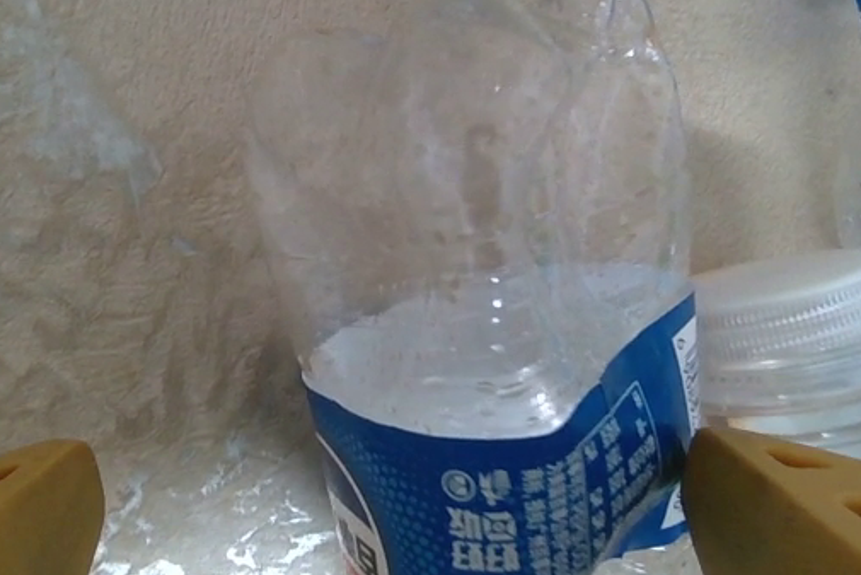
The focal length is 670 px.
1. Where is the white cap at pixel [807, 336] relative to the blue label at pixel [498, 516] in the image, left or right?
right
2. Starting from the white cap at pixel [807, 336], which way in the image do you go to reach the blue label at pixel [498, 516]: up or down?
down
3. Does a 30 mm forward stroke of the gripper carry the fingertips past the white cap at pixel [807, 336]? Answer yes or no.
yes
